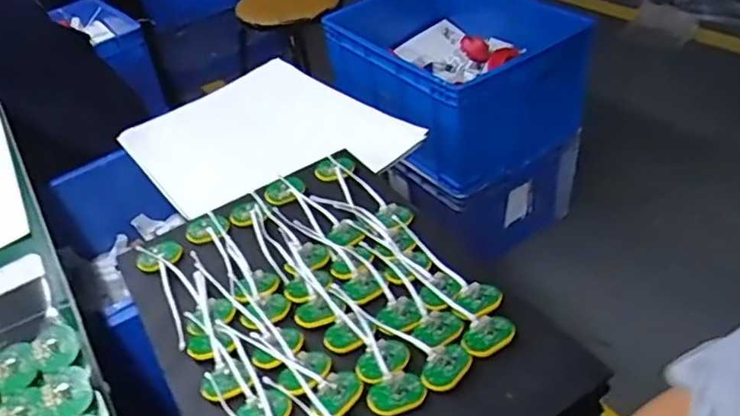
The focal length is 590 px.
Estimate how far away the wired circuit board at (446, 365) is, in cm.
57.9
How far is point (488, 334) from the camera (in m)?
0.591
